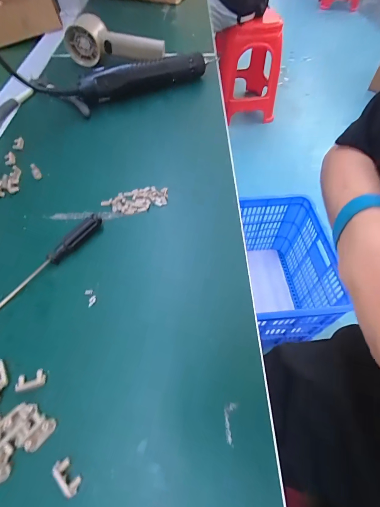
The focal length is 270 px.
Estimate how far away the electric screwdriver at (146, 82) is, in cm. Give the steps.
Opposite edges: (77, 98), (215, 54)
Physical size across the line of sight ~ 21.6 cm
Size in the image = sqrt((215 - 77)**2 + (98 - 54)**2) = 145 px
Distance = focal length * physical size / size in the image = 270 * 21.6 / 145 = 40.2 cm
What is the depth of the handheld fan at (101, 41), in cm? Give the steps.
Opposite edges: (72, 23), (162, 57)
Physical size across the line of sight ~ 16.2 cm
Size in the image = sqrt((162 - 72)**2 + (57 - 23)**2) = 96 px
Distance = focal length * physical size / size in the image = 270 * 16.2 / 96 = 45.6 cm
